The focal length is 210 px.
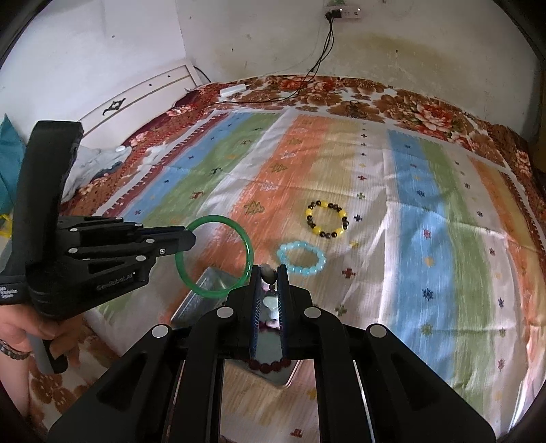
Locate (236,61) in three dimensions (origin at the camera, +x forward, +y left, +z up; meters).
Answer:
(0.927, 0.204, 0.924)

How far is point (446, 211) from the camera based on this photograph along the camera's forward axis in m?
0.326

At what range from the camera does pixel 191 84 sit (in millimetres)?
1036

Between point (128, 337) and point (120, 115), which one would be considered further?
point (120, 115)

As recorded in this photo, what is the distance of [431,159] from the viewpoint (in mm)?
456

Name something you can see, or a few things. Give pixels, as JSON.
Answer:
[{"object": "shiny rectangular metal tin", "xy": [198, 296]}]

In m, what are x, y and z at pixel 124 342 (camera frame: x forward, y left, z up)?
(0.222, 0.227, -0.183)

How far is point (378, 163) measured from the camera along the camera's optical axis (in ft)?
1.478

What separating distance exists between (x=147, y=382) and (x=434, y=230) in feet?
1.415

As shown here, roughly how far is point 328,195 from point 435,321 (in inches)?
11.62

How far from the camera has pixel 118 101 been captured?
0.695 metres

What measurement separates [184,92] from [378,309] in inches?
53.80

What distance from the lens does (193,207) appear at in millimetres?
409

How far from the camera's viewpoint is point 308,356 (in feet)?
0.217

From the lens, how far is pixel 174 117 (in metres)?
0.826

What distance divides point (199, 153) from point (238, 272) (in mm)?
412

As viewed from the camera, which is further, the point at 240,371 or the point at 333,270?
the point at 333,270
